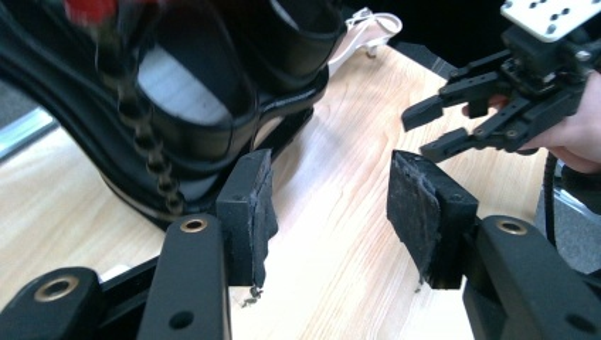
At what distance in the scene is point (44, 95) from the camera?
0.730 ft

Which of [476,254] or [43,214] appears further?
[43,214]

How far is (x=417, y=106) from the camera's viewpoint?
301 mm

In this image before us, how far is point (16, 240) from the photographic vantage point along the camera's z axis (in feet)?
1.058

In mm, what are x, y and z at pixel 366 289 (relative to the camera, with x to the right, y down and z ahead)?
(77, 141, 362)

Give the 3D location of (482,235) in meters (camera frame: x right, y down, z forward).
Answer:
(0.041, 0.015, 0.069)

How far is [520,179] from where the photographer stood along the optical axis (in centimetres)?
48.9

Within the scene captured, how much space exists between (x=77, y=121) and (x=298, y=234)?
252 mm

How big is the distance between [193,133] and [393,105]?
391 mm

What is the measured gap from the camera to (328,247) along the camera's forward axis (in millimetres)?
379

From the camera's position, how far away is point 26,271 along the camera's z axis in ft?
1.018

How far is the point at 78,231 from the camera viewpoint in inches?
13.27

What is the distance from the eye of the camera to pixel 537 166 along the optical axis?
51.0 cm

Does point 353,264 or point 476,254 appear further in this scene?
point 353,264

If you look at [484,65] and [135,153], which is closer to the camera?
[135,153]

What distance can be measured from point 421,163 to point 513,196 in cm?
47.6

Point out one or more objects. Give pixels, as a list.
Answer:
- rack (213, 106)

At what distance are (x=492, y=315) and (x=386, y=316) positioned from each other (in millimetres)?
322
